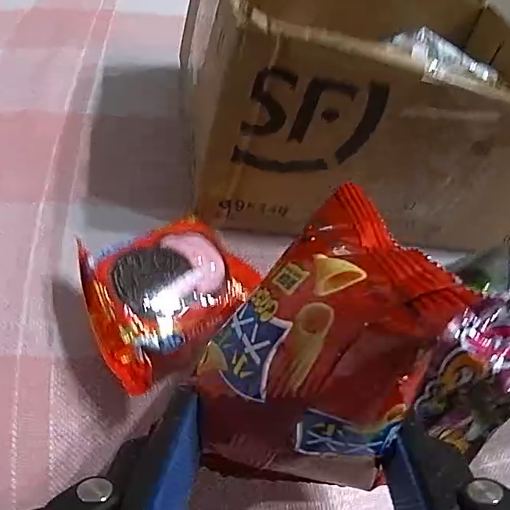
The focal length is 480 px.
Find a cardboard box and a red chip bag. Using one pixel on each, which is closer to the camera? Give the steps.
Cardboard box: at (301, 103), depth ≈ 17.1 cm
Red chip bag: at (310, 378), depth ≈ 9.7 cm
Comparison: 9.7 < 17.1
Answer: red chip bag
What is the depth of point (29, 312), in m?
0.174
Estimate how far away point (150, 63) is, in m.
0.302
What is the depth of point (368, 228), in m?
0.114
